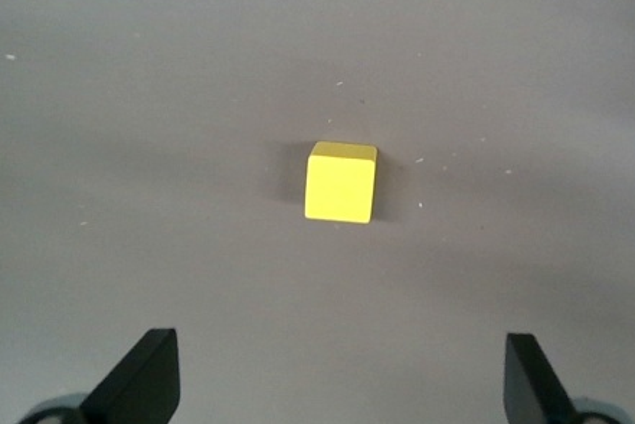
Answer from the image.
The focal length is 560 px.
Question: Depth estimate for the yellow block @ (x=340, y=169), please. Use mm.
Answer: 410 millimetres.

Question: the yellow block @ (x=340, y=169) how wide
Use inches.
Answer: 1.9 inches.

